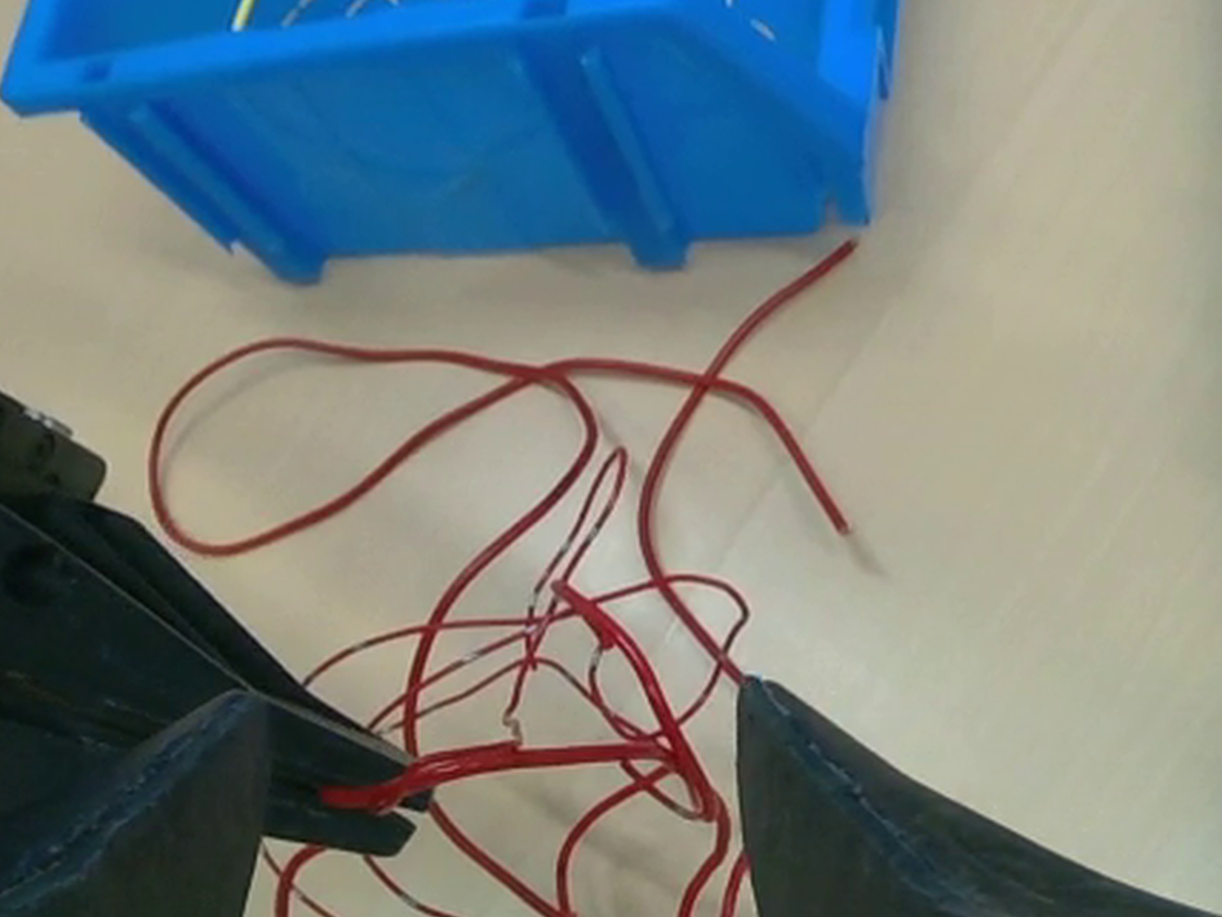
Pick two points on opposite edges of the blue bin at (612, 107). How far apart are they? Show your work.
True span ≈ 24.1 cm
Opposite edges: (7, 77), (889, 77)
Span in the image = 889 − 7 = 882 px
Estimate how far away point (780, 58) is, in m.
0.265
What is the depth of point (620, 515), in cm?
33.4
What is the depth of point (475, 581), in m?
0.345
